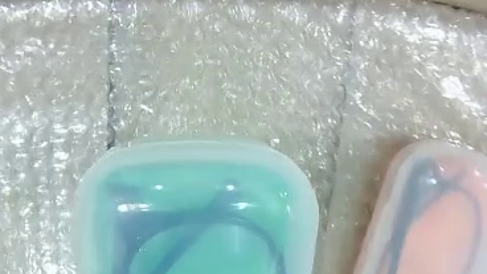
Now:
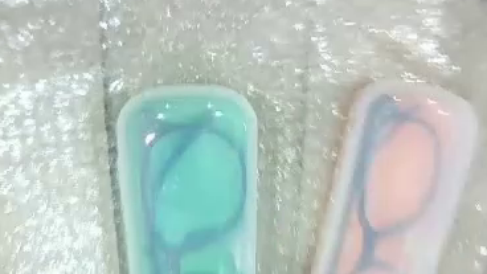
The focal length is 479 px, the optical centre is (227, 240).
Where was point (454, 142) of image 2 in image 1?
out of view
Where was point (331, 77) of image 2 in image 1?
[367, 131]
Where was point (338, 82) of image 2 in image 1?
[374, 138]
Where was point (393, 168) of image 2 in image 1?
[428, 242]
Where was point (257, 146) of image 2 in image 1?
hidden
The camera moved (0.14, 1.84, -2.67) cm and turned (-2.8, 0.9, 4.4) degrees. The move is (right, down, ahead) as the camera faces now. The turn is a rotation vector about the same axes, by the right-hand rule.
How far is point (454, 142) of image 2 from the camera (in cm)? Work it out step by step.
Same point in image 1: out of view, so can't triangulate
Estimated depth ≈ 20.4 cm
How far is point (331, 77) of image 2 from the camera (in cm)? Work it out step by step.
Same point in image 1: (367, 131)
Lens distortion: too large to triangulate
Estimated depth ≈ 20.7 cm
